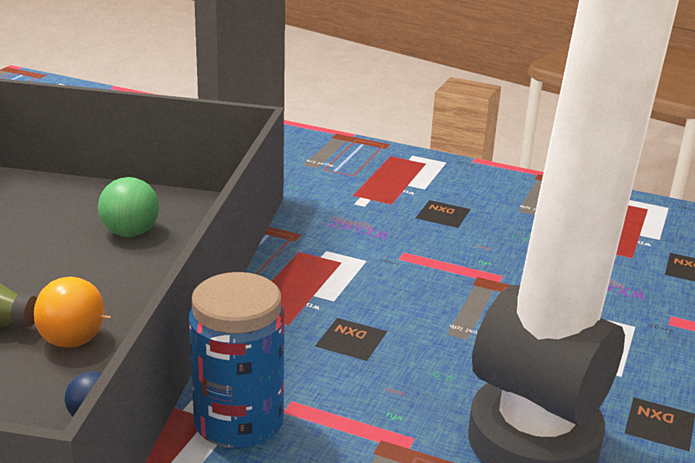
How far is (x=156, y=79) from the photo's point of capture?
135.51 inches

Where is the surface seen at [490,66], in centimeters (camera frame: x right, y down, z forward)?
(53.0, -61.3, 358.5)

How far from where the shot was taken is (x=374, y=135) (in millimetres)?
3072

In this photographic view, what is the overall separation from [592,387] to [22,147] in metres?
0.797

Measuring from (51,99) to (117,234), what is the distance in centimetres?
21.9

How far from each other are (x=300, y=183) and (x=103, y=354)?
417mm

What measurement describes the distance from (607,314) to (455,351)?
0.180 meters

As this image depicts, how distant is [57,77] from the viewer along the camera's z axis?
1.536 m

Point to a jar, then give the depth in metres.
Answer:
(237,359), 0.746 metres

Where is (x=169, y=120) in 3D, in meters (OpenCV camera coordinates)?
(-0.215, -0.134, 1.164)

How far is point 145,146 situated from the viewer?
46.72 inches

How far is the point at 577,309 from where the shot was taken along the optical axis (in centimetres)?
72.0

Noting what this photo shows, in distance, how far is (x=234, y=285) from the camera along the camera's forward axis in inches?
30.39

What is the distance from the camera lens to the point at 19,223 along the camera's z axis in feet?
3.639

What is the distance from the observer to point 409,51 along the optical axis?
376.9cm

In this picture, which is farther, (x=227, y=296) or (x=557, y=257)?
(x=227, y=296)

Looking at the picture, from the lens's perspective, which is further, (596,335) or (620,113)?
(596,335)

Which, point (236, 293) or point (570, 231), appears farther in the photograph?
point (236, 293)
